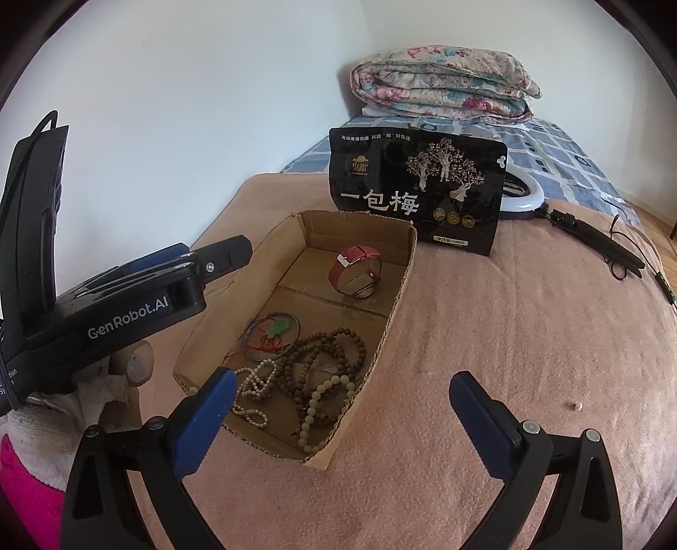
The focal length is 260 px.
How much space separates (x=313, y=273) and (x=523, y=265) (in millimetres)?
282

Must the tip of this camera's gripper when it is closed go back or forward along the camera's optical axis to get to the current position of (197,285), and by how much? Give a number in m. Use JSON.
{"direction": "back", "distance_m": 0.042}

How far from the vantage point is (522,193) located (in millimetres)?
377

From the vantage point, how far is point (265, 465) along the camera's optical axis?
0.646 feet

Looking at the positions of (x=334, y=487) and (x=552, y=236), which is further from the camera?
(x=552, y=236)

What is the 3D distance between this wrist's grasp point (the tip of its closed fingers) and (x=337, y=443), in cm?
9.9

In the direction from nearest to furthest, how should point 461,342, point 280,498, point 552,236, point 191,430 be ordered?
point 191,430 < point 280,498 < point 461,342 < point 552,236

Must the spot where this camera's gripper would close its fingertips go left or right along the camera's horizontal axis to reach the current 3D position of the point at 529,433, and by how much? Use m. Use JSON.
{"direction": "right", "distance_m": 0.061}

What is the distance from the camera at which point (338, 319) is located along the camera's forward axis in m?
0.28

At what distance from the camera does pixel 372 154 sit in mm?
302

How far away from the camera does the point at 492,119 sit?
69.7 cm

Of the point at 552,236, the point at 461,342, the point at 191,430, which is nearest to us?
the point at 191,430

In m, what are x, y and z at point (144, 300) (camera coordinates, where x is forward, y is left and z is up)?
(0.075, 0.071, -0.002)

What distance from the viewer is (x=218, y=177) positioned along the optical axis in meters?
0.48

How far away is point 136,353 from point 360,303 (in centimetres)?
22.5

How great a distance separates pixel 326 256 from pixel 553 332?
30.3 cm

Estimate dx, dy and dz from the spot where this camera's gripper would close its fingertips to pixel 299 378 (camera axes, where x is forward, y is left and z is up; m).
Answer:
(0.103, 0.039, -0.042)

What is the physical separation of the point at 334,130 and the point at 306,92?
0.55 metres

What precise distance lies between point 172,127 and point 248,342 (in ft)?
1.40

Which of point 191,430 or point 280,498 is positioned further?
point 280,498

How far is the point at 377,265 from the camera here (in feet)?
0.90

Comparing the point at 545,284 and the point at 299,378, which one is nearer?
the point at 299,378

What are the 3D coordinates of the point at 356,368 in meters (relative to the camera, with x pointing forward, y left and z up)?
(0.241, -0.015, -0.070)

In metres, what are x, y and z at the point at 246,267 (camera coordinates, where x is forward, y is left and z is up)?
(0.283, 0.107, 0.030)

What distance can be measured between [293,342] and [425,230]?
21.5 cm

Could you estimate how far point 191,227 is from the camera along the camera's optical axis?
45.4 cm

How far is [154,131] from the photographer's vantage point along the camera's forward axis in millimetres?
307
